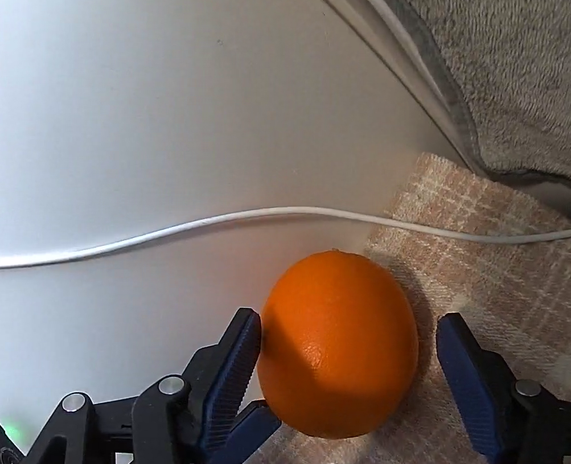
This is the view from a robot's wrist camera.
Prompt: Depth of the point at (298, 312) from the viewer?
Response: 12 centimeters

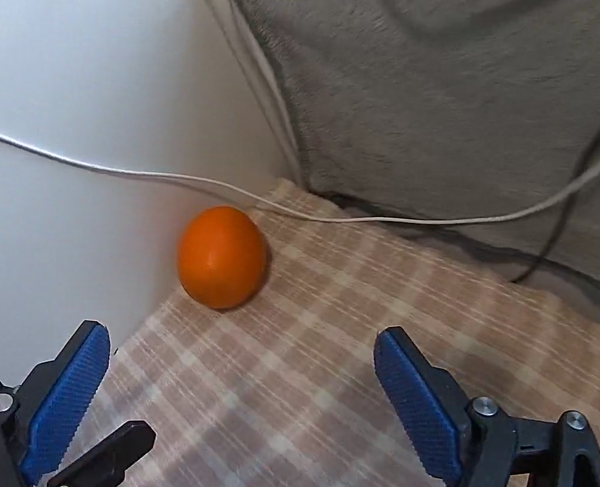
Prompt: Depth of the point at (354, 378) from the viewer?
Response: 22 centimeters

